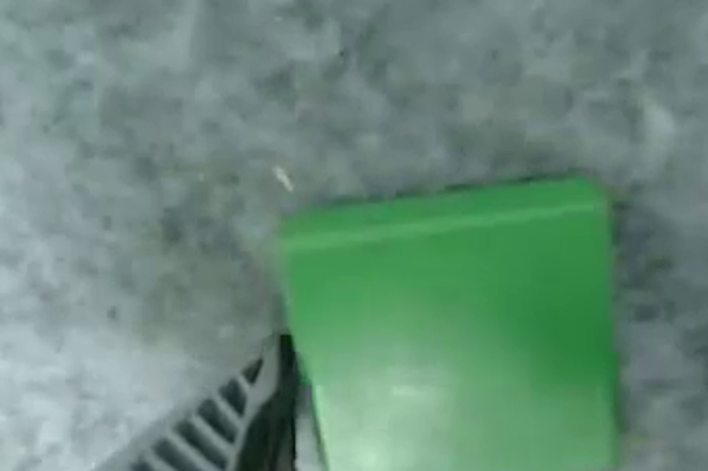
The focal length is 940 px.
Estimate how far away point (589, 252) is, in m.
0.103
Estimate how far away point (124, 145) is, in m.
0.103
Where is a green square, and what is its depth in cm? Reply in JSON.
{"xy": [449, 315], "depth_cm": 10.6}
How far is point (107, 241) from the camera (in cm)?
10.7
